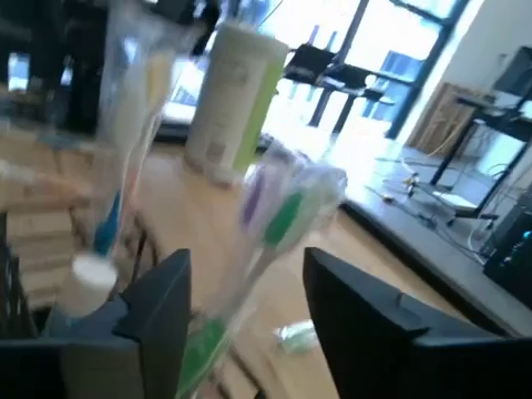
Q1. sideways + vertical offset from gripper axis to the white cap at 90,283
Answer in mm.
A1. To line the gripper up with the white cap at 90,283 in its own frame, it should move 71 millimetres left and 40 millimetres down.

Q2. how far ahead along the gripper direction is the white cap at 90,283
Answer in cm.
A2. In the pointing direction, the distance still to close between the jaws and the white cap at 90,283 is 4.6 centimetres.

